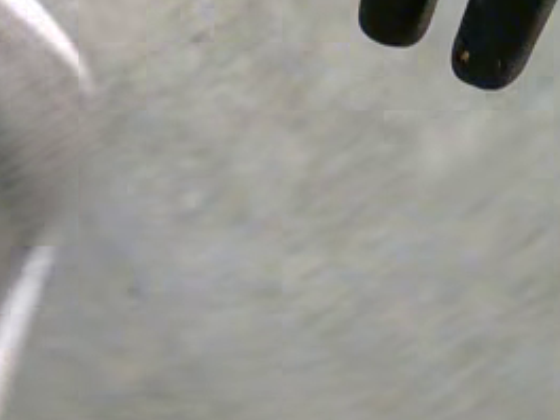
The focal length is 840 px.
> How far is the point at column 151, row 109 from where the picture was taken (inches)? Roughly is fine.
Depth: 22 inches.
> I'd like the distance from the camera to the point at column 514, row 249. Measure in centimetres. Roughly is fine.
The point at column 514, row 249 sits about 63 centimetres away.
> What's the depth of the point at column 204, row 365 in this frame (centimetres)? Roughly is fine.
Looks like 66 centimetres.
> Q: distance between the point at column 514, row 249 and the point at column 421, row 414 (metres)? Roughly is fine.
I get 0.16 metres.
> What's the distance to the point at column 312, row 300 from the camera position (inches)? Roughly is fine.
About 25 inches.
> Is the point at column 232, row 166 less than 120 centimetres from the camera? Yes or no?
Yes.
